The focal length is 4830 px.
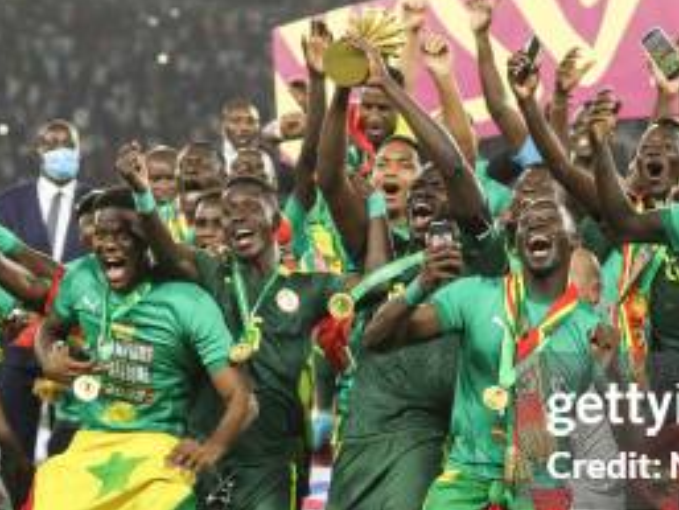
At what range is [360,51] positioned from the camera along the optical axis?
14976 mm

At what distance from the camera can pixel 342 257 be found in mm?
16407

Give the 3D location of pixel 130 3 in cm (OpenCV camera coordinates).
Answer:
(-253, -304, 5848)

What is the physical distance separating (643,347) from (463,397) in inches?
93.4

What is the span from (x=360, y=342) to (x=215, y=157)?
2.67 meters

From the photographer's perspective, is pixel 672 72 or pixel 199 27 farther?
pixel 199 27

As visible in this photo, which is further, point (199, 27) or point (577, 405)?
point (199, 27)

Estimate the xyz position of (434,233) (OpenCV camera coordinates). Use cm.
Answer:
(27, -6, 1366)

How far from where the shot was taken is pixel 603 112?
54.1 ft

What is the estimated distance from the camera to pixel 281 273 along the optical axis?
15509 millimetres

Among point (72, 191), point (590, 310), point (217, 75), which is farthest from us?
point (217, 75)

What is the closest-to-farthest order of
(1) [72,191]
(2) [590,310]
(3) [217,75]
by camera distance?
(2) [590,310] → (1) [72,191] → (3) [217,75]

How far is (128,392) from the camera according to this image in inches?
594

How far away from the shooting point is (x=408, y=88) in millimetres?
18029

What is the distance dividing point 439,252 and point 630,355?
2412 millimetres

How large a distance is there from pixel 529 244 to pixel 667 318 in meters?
2.53

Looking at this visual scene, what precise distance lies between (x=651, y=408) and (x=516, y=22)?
33.9 ft

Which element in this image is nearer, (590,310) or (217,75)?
(590,310)

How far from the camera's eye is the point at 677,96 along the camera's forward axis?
17.4 meters

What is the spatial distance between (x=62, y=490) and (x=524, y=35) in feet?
33.7

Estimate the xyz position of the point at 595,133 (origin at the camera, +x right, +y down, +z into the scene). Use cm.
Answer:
(81, -39, 1530)

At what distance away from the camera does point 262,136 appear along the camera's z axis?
21.2m

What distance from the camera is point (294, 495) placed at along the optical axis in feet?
52.0
